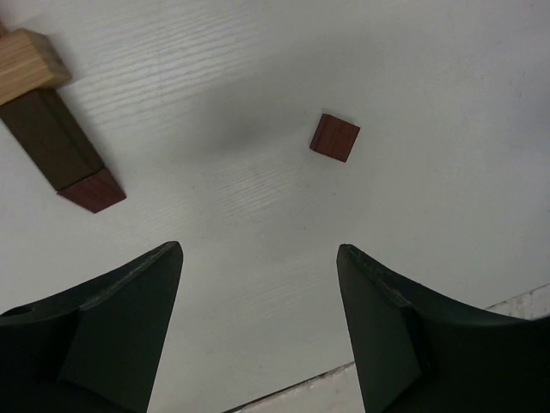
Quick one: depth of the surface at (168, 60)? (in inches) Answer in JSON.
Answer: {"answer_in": 9.2}
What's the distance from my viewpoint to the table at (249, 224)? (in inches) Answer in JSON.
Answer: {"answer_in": 11.3}
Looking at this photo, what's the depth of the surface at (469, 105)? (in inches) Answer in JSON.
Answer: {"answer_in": 11.2}
